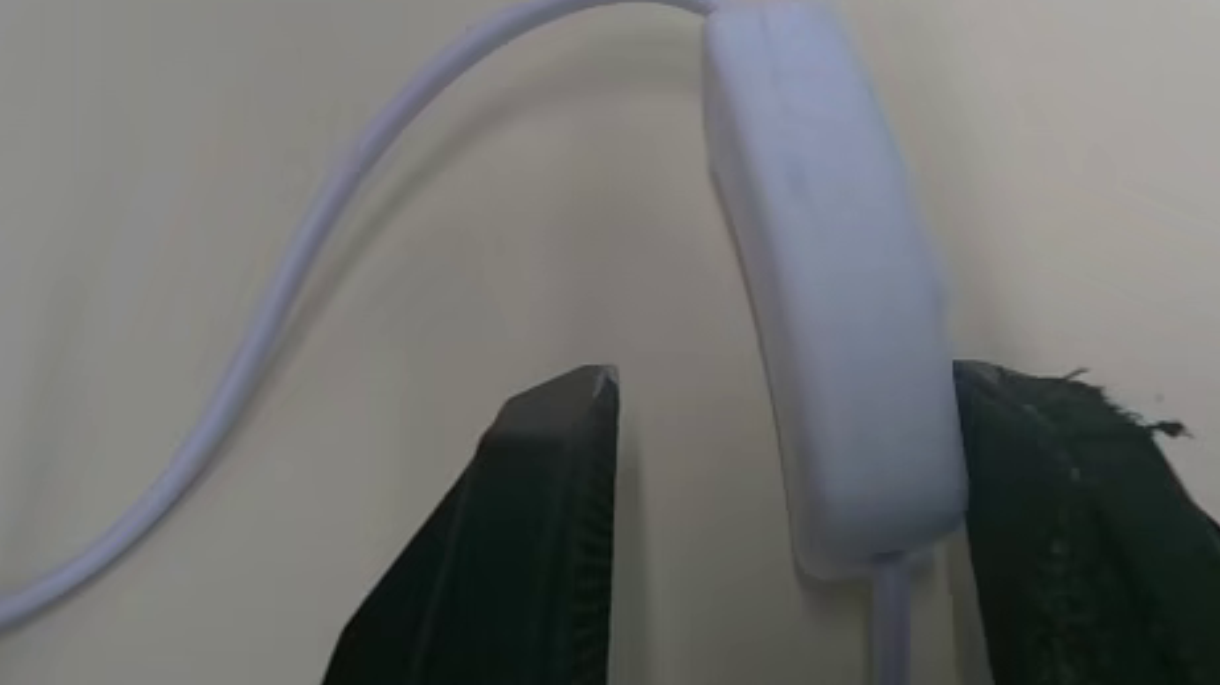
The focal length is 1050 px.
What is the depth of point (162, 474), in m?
0.134
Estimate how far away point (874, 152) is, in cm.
9.4
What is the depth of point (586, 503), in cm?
8.4
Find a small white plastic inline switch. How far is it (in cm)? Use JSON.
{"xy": [813, 186], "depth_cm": 9.3}
